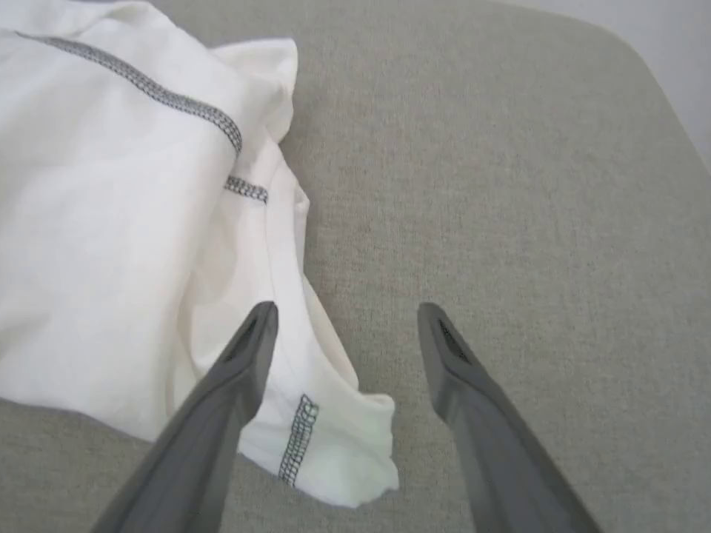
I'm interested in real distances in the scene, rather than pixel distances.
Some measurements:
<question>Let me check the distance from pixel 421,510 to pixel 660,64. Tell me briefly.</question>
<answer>Estimated: 72.3 cm.</answer>
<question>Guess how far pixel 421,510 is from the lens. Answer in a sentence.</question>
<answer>Pixel 421,510 sits about 16.1 cm away.</answer>
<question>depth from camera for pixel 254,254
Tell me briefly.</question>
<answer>Roughly 16.0 cm.</answer>
